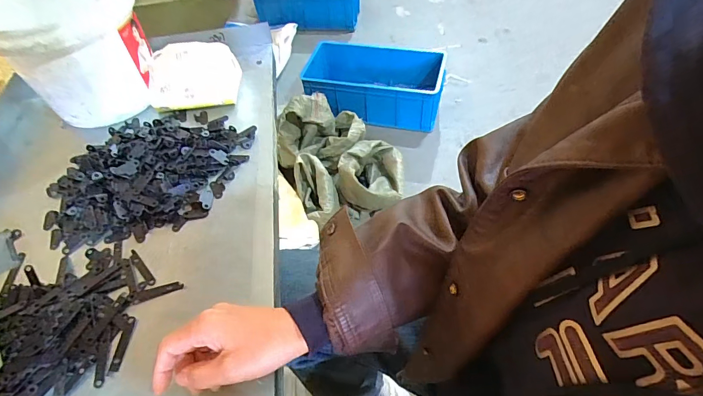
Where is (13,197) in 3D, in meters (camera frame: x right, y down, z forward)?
(-0.440, -0.001, 0.501)

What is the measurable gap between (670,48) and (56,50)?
0.590 metres

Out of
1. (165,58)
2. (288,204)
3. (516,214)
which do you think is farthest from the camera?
(288,204)

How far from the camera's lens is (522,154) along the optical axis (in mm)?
261

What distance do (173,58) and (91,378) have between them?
40.8 cm

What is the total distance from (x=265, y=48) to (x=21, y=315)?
19.91 inches

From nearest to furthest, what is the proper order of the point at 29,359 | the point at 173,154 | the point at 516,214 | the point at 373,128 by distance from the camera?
the point at 516,214 → the point at 29,359 → the point at 173,154 → the point at 373,128

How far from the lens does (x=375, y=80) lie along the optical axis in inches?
71.40

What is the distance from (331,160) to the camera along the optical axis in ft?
4.975

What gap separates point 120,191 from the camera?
18.26 inches

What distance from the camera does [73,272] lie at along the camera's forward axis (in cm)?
42.1

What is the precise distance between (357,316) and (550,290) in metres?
0.142

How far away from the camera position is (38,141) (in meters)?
0.568

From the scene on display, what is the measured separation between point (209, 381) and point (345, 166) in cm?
106.1

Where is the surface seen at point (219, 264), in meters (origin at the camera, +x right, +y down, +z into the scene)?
(-0.140, 0.070, 0.410)

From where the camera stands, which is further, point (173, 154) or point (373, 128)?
point (373, 128)

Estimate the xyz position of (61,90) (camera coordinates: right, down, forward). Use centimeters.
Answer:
(-38.8, -14.5, 51.7)

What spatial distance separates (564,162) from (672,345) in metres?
0.088

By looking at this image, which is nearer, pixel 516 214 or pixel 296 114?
pixel 516 214

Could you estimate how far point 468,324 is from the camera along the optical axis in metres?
0.287

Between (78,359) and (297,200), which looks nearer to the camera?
(78,359)

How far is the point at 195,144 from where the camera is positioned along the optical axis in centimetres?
50.6

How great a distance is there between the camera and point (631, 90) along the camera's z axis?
0.200 m
